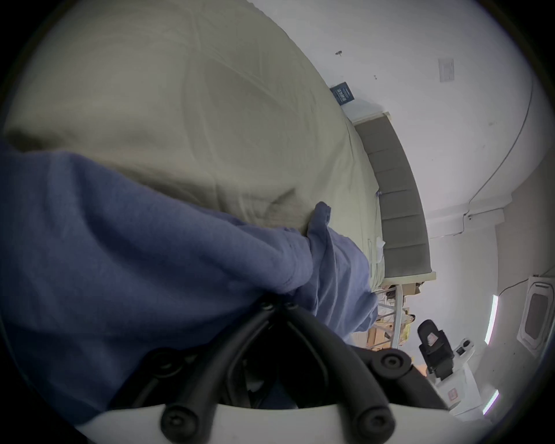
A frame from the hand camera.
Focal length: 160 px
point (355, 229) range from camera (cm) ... 40.7
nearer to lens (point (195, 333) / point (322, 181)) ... point (195, 333)
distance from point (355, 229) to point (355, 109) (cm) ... 113.2
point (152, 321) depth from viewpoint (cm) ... 5.8
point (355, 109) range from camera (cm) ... 98.2
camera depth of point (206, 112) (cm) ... 9.8
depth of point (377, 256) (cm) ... 67.1
